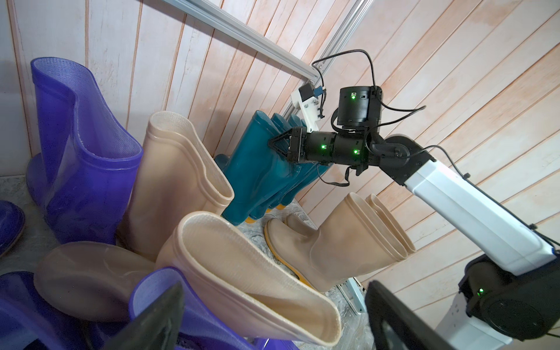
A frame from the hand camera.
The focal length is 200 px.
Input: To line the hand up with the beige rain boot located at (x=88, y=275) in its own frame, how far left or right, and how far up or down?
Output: It's 0.231 m to the left and 0.120 m down.
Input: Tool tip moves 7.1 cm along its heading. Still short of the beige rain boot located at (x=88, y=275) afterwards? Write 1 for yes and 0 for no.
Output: 1
